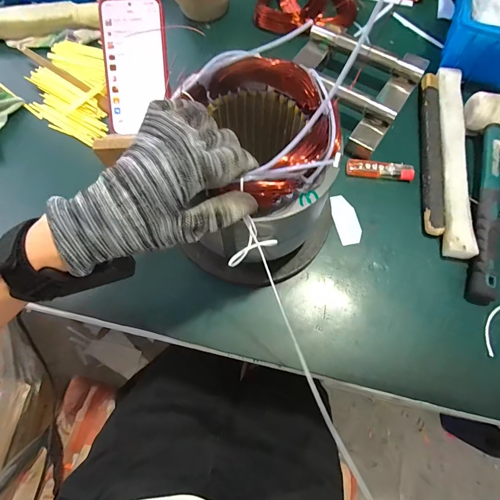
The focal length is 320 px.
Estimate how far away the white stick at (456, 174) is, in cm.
43.1
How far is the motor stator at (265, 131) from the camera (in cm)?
31.0
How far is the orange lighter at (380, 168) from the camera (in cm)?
42.9
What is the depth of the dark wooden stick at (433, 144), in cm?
43.6
